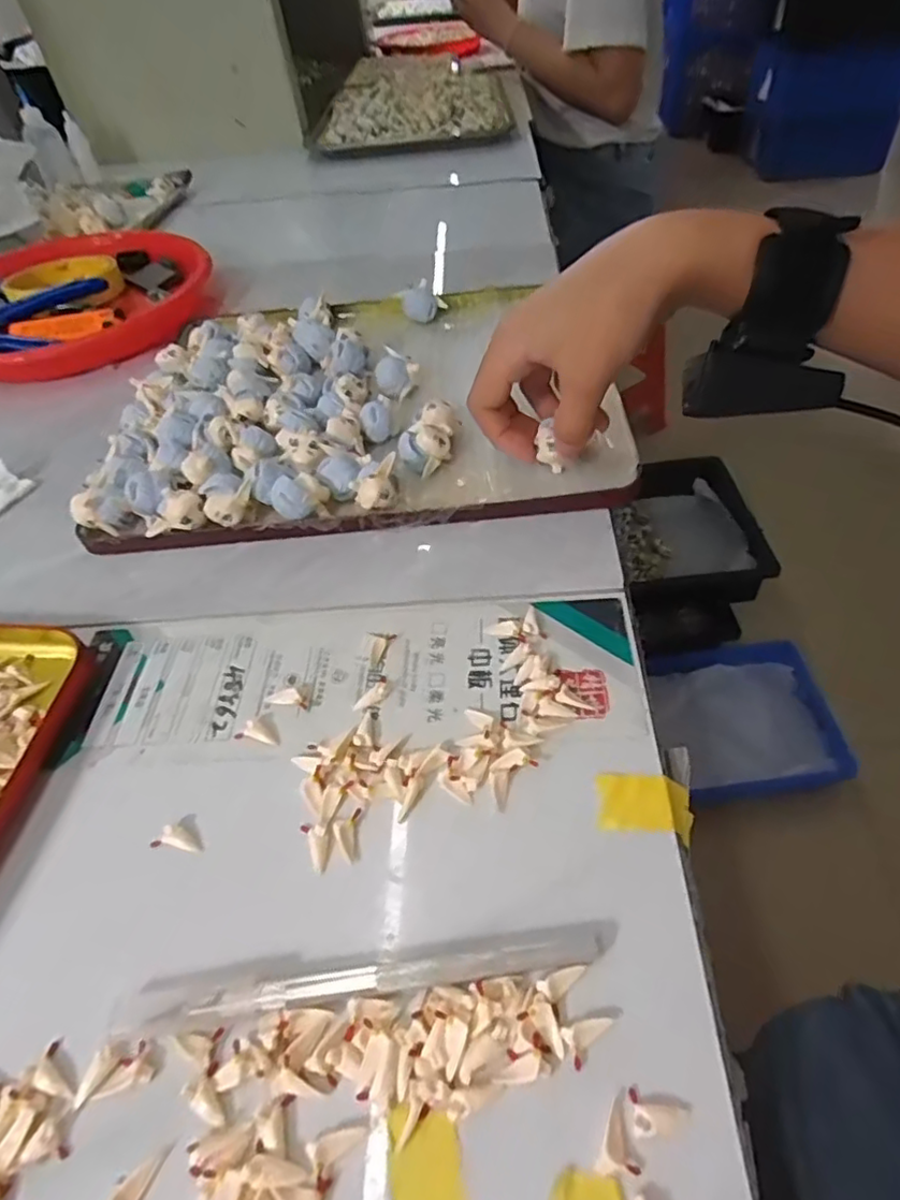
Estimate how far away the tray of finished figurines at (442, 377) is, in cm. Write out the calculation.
Endpoints: (76, 528), (638, 478)
Physical size: about 35.5 cm
Size in the image = sqrt((638 - 76)^2 + (528 - 478)^2) = 564 px
Focal length: about 660 px
Depth = focal length * physical size / size in the image = 660 * 35.5 / 564 = 41.5 cm
